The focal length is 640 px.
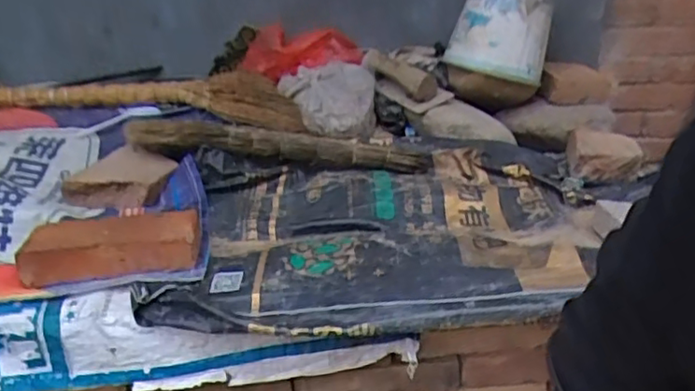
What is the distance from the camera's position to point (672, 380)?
0.424 metres

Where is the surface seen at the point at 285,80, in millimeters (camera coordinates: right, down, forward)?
(-126, -232, 1307)

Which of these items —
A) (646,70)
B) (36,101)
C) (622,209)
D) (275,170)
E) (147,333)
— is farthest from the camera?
(646,70)

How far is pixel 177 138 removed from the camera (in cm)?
112.7

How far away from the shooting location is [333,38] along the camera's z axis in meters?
1.376

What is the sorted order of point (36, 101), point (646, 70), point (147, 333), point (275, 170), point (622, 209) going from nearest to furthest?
point (147, 333)
point (622, 209)
point (275, 170)
point (36, 101)
point (646, 70)

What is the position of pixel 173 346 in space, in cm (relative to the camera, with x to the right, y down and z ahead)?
(-23.2, 20.1, 85.8)

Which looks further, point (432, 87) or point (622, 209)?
point (432, 87)

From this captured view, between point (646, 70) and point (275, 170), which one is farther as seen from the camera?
point (646, 70)

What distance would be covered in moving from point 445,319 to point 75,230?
576 mm

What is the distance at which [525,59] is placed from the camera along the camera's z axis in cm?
127.9

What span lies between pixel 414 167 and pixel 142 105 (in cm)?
55.1

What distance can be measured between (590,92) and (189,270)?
3.114 feet

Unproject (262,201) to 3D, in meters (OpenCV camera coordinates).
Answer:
(-0.147, 0.011, 1.120)

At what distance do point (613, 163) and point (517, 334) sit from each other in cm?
41.2

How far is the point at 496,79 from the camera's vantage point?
51.57 inches

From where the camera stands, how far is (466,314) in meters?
0.818

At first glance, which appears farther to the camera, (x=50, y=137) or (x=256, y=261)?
(x=50, y=137)

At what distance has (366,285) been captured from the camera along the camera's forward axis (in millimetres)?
872

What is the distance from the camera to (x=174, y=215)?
967 mm

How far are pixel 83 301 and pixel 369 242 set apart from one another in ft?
1.357

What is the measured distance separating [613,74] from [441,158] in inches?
21.83

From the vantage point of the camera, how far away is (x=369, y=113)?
4.237ft
